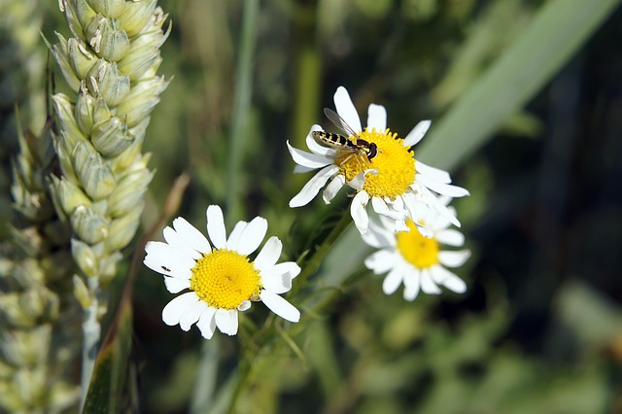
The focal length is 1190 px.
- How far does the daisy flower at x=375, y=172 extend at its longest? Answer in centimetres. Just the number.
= 2.3
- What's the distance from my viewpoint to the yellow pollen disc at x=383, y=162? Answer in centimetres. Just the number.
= 14.7
